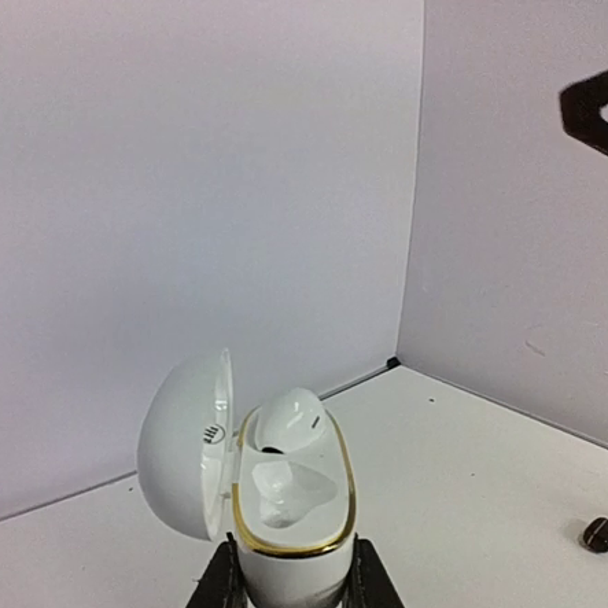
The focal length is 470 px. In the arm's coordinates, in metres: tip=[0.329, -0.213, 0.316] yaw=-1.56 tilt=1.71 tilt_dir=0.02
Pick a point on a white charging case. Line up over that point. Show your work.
White charging case: at (293, 497)
Where the gripper would land: (295, 563)
Error right in the picture: about -0.002 m
Error up in the picture: about -0.005 m, ignoring height (the point only appears above the landing spot because of the viewpoint)
Picture right, in the arm's axes = (cos(yaw), sin(yaw)) = (cos(-1.56), sin(-1.56)) = (0.011, -1.000)
Picture up, in the arm's axes = (-sin(yaw), cos(yaw)) = (1.000, 0.011)
Move = error right * picture right + error up * picture up = -0.002 * (0.011, -1.000) + (-0.005) * (1.000, 0.011) = (-0.005, 0.002) m
New position = tip + move = (0.329, -0.213) + (-0.005, 0.002) = (0.324, -0.211) m
Length of the move = sqrt((-0.005)^2 + 0.002^2) = 0.005 m
Lined up before the move (within 0.02 m)? 0.005 < 0.02, so yes
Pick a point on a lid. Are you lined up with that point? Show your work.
Lid: at (187, 433)
Where the gripper would land: (295, 563)
Error right in the picture: about -0.022 m
Error up in the picture: about 0.001 m
Picture right, in the arm's axes = (cos(yaw), sin(yaw)) = (cos(-1.56), sin(-1.56)) = (0.011, -1.000)
Picture up, in the arm's axes = (-sin(yaw), cos(yaw)) = (1.000, 0.011)
Move = error right * picture right + error up * picture up = -0.022 * (0.011, -1.000) + 0.001 * (1.000, 0.011) = (0.001, 0.022) m
New position = tip + move = (0.329, -0.213) + (0.001, 0.022) = (0.330, -0.191) m
Length of the move = sqrt(0.001^2 + 0.022^2) = 0.022 m
Lined up (within 0.02 m)? 0.022 >= 0.02, so no
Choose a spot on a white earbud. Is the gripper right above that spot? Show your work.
White earbud: at (293, 419)
Where the gripper would land: (295, 563)
Error right in the picture: about -0.003 m
Error up in the picture: about 0.012 m
Picture right, in the arm's axes = (cos(yaw), sin(yaw)) = (cos(-1.56), sin(-1.56)) = (0.011, -1.000)
Picture up, in the arm's axes = (-sin(yaw), cos(yaw)) = (1.000, 0.011)
Move = error right * picture right + error up * picture up = -0.003 * (0.011, -1.000) + 0.012 * (1.000, 0.011) = (0.012, 0.003) m
New position = tip + move = (0.329, -0.213) + (0.012, 0.003) = (0.341, -0.210) m
Length of the move = sqrt(0.012^2 + 0.003^2) = 0.012 m
Lined up (within 0.02 m)? 0.012 < 0.02, so yes
